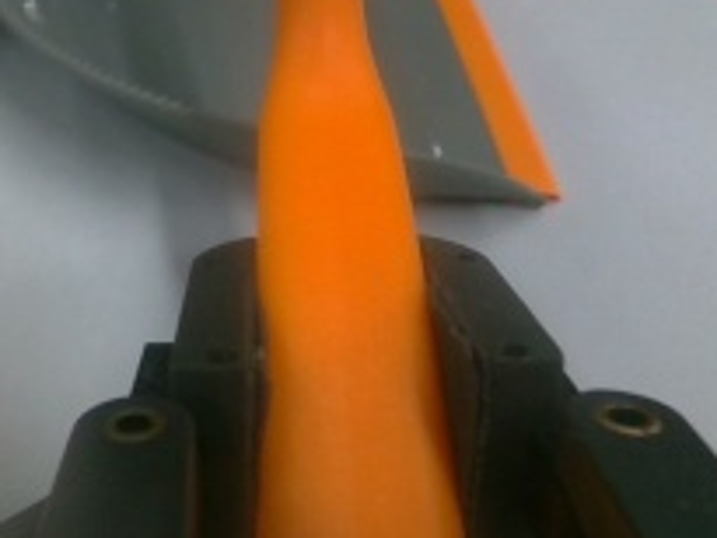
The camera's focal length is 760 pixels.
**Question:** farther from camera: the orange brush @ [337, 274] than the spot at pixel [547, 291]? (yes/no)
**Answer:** No.

